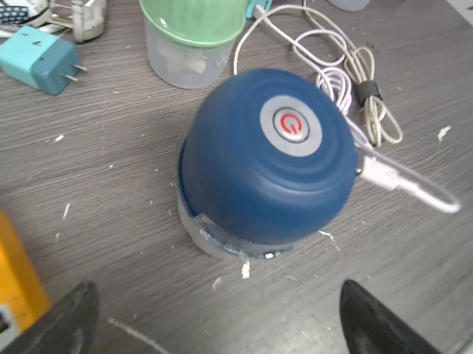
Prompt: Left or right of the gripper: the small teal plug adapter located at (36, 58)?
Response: Left for the small teal plug adapter located at (36, 58).

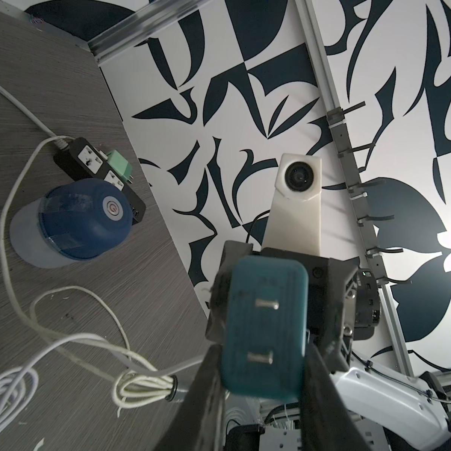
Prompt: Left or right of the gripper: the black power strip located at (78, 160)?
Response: Left for the black power strip located at (78, 160).

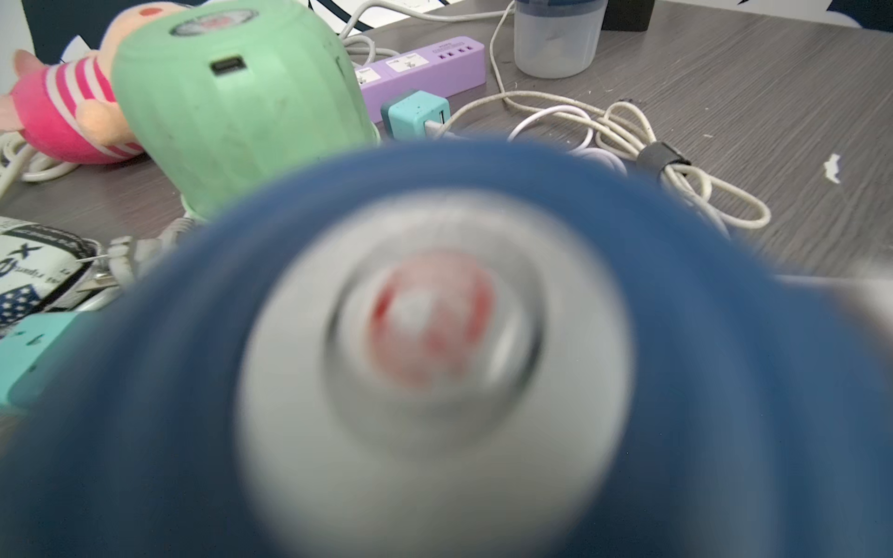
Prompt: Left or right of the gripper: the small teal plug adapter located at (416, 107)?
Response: Left for the small teal plug adapter located at (416, 107).

